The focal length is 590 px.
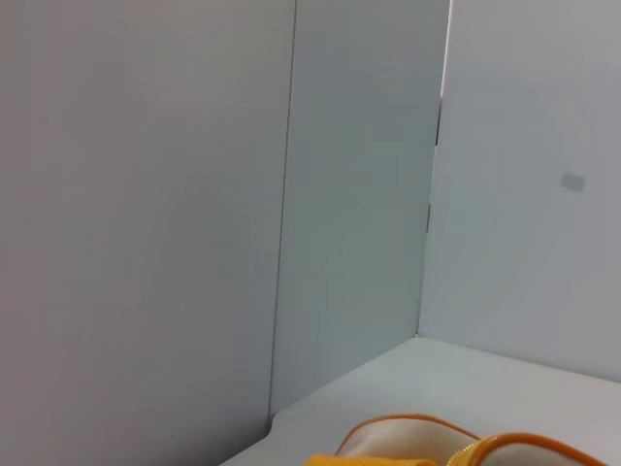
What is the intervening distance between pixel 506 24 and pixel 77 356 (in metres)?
0.723

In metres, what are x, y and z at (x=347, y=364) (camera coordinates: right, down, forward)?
(0.055, 0.163, 0.746)

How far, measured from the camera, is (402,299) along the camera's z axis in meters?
0.870

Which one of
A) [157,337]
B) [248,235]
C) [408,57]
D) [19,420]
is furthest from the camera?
[408,57]

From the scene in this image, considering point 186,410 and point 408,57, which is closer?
point 186,410

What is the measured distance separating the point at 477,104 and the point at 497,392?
0.407 m

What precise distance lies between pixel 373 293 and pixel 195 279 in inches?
13.71

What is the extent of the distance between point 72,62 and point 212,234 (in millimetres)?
180

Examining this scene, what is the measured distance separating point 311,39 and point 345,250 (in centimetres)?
24.6

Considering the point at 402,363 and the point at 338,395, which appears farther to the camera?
the point at 402,363

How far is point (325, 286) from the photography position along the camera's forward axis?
2.205ft

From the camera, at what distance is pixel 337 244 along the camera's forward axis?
2.234 feet

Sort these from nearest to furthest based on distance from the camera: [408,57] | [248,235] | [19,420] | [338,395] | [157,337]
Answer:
1. [19,420]
2. [157,337]
3. [248,235]
4. [338,395]
5. [408,57]

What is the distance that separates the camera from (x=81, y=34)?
367mm

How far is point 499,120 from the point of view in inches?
33.49

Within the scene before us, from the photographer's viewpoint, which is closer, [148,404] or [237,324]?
[148,404]

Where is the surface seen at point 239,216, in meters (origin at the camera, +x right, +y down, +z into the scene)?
(-0.057, -0.017, 0.522)

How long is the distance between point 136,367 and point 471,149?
0.611 m

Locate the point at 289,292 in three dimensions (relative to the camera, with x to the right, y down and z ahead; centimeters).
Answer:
(-1.5, 5.9, 61.1)

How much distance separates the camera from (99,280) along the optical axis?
15.92 inches

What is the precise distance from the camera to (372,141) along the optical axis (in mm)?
720

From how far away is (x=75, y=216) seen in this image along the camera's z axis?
380 mm

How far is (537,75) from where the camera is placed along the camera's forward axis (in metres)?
0.820
